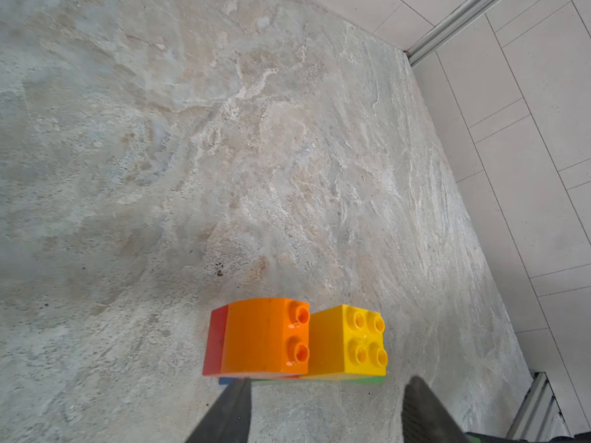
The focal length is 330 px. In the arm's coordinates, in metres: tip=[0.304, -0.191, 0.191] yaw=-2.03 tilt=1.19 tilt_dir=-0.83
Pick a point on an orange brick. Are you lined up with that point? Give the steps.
Orange brick: pixel (265, 335)
Where the gripper would land, going straight down: (135, 412)
Offset right in the picture ≈ 0.014 m
Offset up in the picture ≈ 0.025 m
Picture right, in the arm's axes = (cos(yaw), sin(yaw)) = (cos(-2.03), sin(-2.03)) = (-0.443, -0.896)
Picture up, in the arm's axes = (-sin(yaw), cos(yaw)) = (0.896, -0.443)
Move = offset right × picture right + offset up × picture up = 0.014 × (-0.443, -0.896) + 0.025 × (0.896, -0.443) = (0.016, -0.024) m
Goal = tip + move = (0.304, -0.191) + (0.016, -0.024) = (0.320, -0.215) m
Length of the move = √(0.016² + (-0.024)²) = 0.029 m
Lined up (within 0.02 m)? 0.029 ≥ 0.02, so no
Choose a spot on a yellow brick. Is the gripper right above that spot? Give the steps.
Yellow brick: pixel (347, 341)
Where the gripper would land, going straight down: (135, 412)
Offset right in the picture ≈ 0.055 m
Offset up in the picture ≈ 0.026 m
Picture right, in the arm's axes = (cos(yaw), sin(yaw)) = (cos(-2.03), sin(-2.03)) = (-0.443, -0.896)
Picture up, in the arm's axes = (-sin(yaw), cos(yaw)) = (0.896, -0.443)
Move = offset right × picture right + offset up × picture up = 0.055 × (-0.443, -0.896) + 0.026 × (0.896, -0.443) = (-0.001, -0.061) m
Goal = tip + move = (0.304, -0.191) + (-0.001, -0.061) = (0.303, -0.252) m
Length of the move = √((-0.001)² + (-0.061)²) = 0.061 m
Lined up (within 0.02 m)? 0.061 ≥ 0.02, so no
